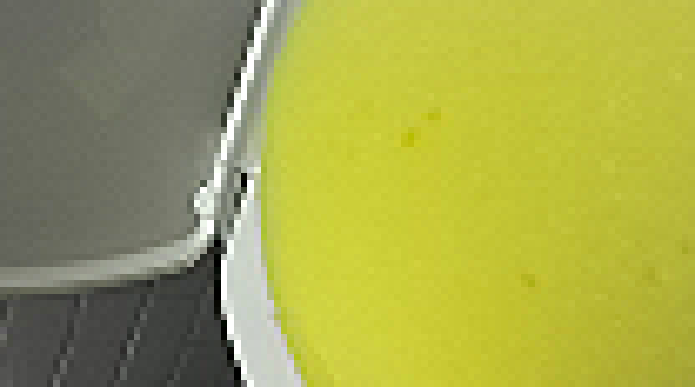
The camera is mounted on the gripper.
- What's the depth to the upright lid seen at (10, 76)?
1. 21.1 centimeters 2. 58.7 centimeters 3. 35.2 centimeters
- 3
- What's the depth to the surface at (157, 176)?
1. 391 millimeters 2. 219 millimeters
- 1
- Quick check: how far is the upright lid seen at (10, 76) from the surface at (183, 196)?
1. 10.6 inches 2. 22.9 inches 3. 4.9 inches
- 3
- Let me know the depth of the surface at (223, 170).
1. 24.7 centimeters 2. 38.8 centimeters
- 2
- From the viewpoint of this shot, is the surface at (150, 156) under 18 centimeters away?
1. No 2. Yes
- 1
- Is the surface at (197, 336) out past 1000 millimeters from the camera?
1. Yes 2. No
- 2
